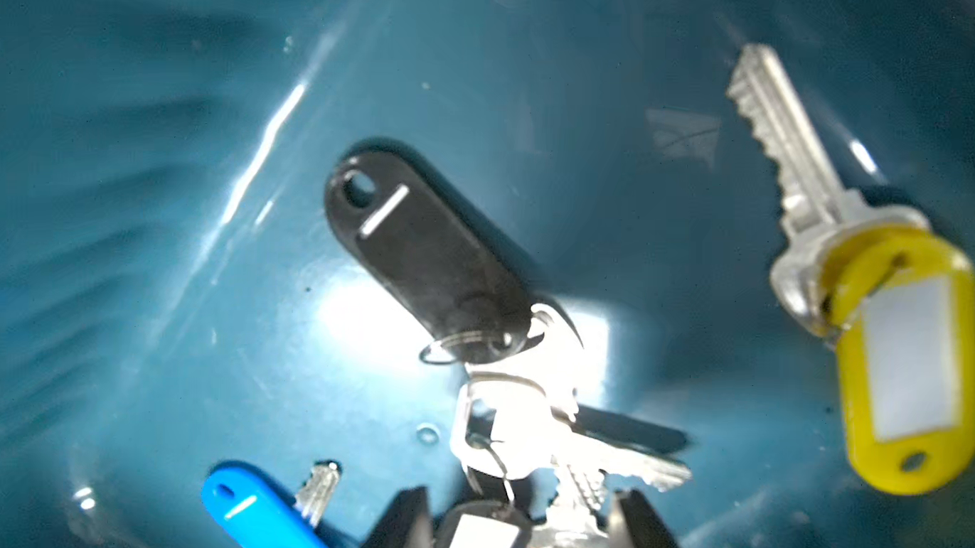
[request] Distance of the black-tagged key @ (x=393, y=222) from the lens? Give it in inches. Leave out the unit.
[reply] 3.8
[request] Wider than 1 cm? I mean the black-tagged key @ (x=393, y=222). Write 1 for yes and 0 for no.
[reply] 1
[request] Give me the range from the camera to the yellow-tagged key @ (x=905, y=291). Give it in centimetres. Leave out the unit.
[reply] 8.3
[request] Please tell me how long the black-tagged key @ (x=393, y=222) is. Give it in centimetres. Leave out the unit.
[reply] 5.1
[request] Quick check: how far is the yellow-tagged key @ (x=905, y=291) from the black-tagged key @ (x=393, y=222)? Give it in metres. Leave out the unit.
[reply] 0.094
